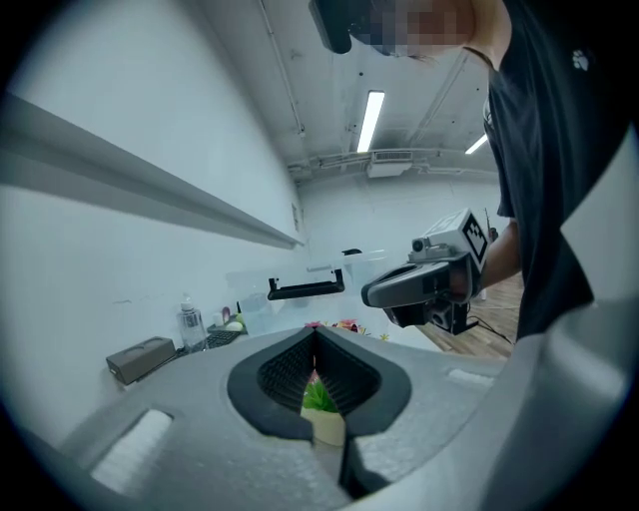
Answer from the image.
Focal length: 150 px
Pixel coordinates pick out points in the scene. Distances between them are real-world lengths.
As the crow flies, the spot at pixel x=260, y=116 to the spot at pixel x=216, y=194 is 1.74 m.
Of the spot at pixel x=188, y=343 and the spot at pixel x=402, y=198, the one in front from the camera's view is the spot at pixel x=188, y=343.
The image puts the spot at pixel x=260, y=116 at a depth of 1.58 m.
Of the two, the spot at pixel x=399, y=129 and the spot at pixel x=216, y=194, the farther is the spot at pixel x=399, y=129.
